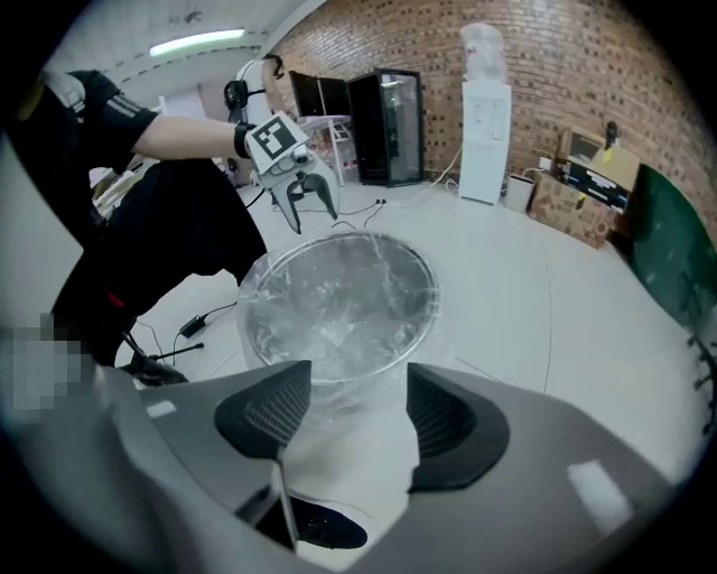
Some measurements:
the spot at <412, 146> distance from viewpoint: 1.276 meters
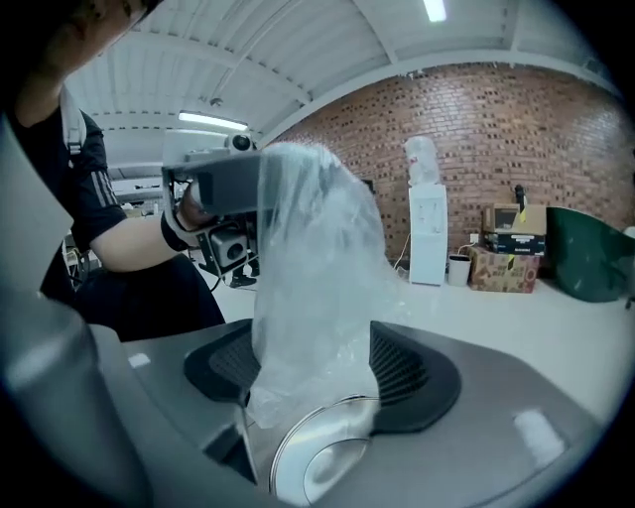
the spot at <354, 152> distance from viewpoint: 1.660 meters
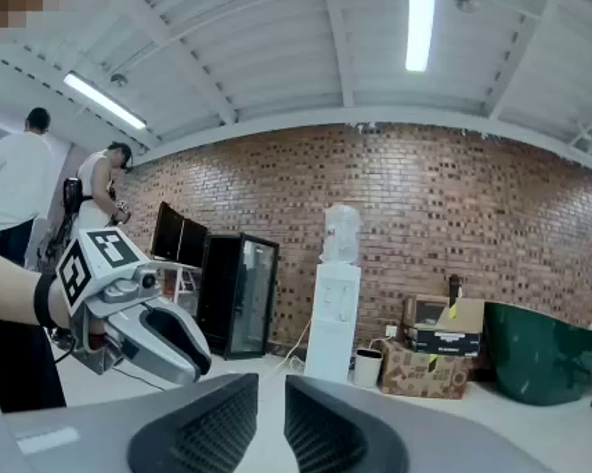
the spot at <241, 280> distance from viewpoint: 1.655 meters
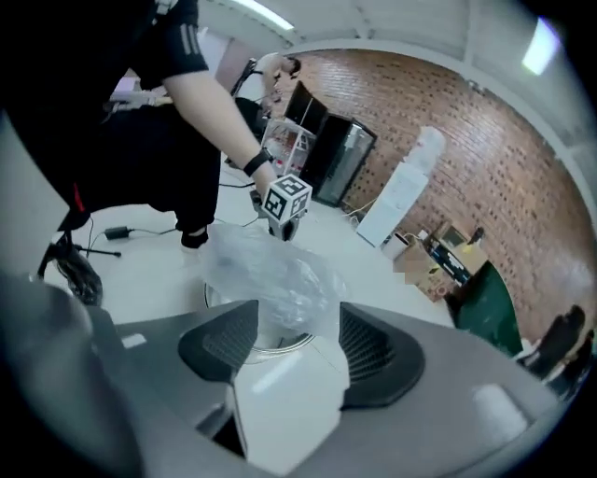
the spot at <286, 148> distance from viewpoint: 1.794 meters
